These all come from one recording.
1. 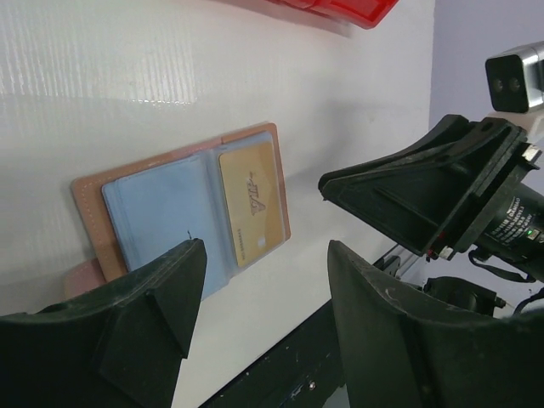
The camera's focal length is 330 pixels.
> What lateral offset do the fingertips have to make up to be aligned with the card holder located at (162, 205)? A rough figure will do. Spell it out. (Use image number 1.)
Left by six centimetres.
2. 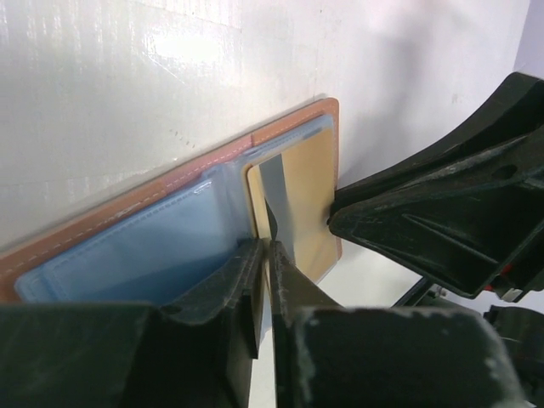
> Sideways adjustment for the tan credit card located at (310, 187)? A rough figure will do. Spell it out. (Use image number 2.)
Right by two centimetres.
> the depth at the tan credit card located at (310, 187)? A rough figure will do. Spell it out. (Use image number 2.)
Seventeen centimetres.
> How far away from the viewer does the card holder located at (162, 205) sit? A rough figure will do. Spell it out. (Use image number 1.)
Twenty centimetres.
